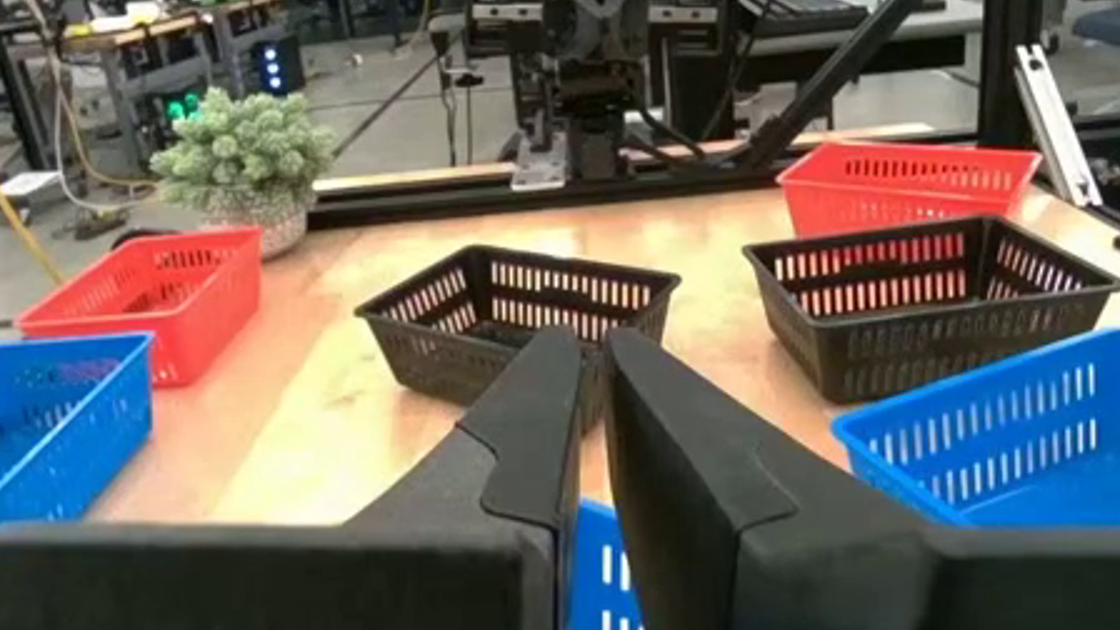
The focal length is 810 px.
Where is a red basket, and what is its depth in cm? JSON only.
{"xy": [133, 286], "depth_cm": 62.6}
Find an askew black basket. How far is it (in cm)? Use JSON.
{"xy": [993, 278], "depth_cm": 47.7}
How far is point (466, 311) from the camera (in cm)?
53.7
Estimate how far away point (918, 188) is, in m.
0.598
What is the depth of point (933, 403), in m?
0.319
